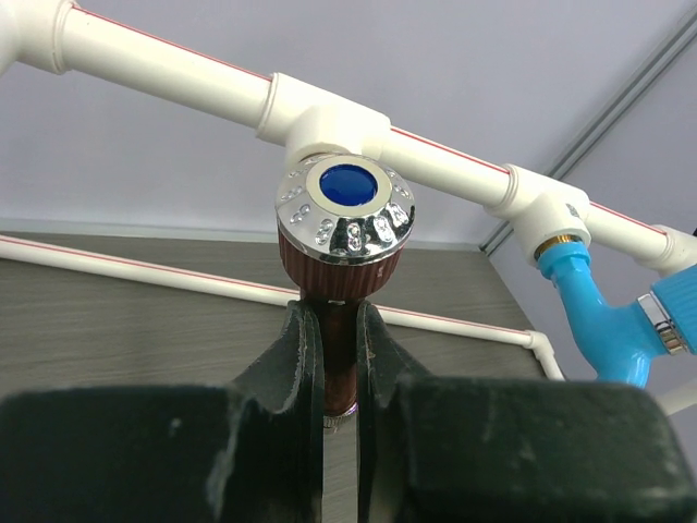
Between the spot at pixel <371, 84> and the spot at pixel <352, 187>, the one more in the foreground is the spot at pixel <352, 187>.
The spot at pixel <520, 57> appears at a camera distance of 63.6 cm.
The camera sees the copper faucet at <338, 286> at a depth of 11.1 cm.
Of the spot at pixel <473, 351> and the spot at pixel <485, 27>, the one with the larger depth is the spot at pixel <473, 351>.
